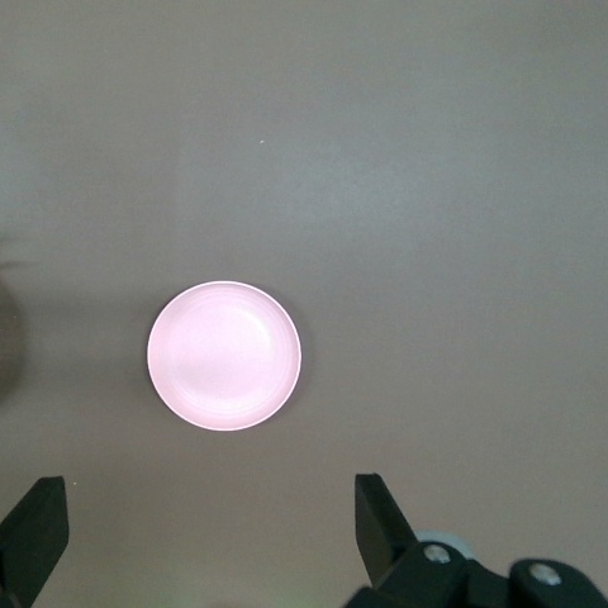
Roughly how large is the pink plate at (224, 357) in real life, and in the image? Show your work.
True size ≈ 19.8 cm
Opposite edges: (147, 356), (300, 356)
Apparent size = 300 − 147 = 153 px
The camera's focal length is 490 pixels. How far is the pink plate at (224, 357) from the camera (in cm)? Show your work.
Distance from the camera = focal length × true size / apparent size = 490 × 19.8 / 153 = 63.4 cm
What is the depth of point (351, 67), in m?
0.601
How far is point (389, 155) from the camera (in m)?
0.614
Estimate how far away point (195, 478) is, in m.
0.679
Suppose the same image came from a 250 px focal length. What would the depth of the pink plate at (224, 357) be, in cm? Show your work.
Distance from the camera = focal length × true size / apparent size = 250 × 19.8 / 153 = 32.4 cm
